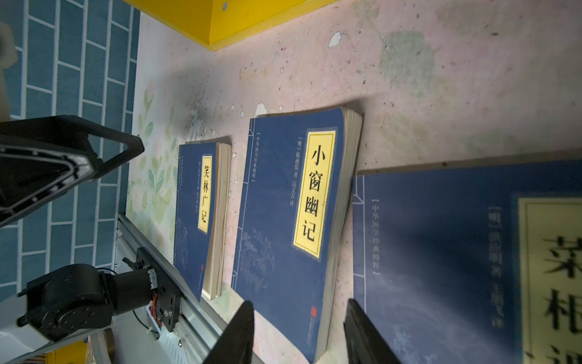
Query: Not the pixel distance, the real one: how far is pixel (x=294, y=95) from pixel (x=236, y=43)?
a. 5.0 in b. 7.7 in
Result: a
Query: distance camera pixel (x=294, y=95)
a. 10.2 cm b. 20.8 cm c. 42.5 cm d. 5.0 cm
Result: b
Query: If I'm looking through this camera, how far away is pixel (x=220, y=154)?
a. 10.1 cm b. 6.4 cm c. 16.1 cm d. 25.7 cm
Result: d
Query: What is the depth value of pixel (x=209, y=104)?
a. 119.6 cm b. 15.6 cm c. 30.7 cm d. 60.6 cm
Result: c
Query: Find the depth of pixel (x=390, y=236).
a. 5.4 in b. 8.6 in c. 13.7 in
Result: a
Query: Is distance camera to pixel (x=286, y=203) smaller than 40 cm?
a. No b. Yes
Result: b
